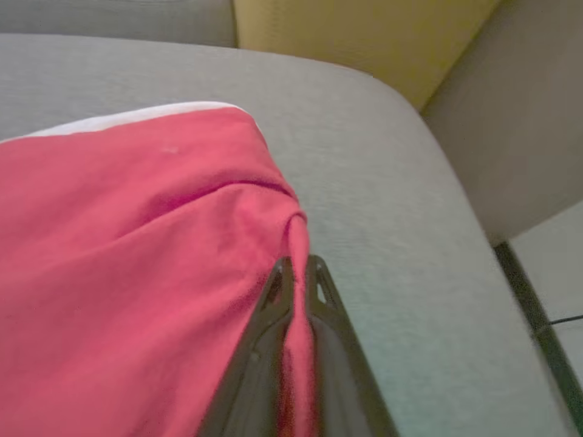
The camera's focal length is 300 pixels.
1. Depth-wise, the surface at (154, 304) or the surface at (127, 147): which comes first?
The surface at (154, 304).
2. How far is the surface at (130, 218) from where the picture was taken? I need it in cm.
14.4cm.
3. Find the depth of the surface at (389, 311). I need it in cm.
17.6cm.
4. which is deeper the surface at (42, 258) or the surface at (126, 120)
The surface at (126, 120).
